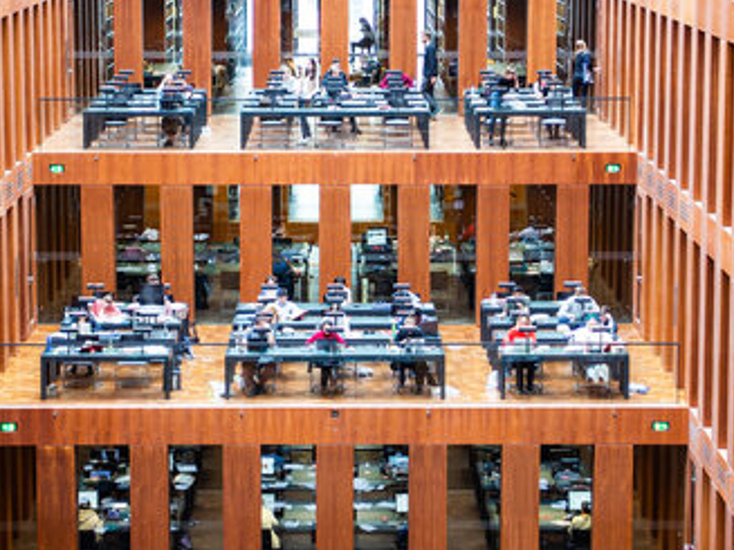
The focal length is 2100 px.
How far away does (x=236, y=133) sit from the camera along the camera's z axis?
3992 cm

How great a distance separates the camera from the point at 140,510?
105 ft

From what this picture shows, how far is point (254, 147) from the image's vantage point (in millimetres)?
37351

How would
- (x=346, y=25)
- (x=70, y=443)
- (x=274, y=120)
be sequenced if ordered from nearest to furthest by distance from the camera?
(x=70, y=443), (x=274, y=120), (x=346, y=25)

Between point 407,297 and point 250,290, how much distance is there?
4245 mm

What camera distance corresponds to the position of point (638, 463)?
106 ft

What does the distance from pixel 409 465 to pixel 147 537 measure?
420 cm

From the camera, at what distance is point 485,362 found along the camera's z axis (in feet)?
110

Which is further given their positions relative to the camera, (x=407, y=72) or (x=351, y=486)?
(x=407, y=72)

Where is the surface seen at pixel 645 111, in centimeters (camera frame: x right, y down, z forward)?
(466, -274, 3532)

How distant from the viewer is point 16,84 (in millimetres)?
34891

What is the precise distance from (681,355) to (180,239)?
10.4 metres

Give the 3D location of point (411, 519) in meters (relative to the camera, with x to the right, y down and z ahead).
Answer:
(0.69, 3.78, 32.41)

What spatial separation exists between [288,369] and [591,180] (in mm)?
7574

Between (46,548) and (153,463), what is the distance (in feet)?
7.34

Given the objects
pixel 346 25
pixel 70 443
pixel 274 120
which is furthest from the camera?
pixel 346 25

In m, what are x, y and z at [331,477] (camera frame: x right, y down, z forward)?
(-0.55, 3.10, 32.13)

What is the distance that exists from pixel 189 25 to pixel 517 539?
1550 centimetres

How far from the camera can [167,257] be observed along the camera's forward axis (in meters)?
38.3

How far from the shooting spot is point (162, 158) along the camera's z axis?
37.2 metres

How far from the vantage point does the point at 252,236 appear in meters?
38.3

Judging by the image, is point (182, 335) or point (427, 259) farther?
point (427, 259)

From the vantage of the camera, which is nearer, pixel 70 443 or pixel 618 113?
pixel 70 443
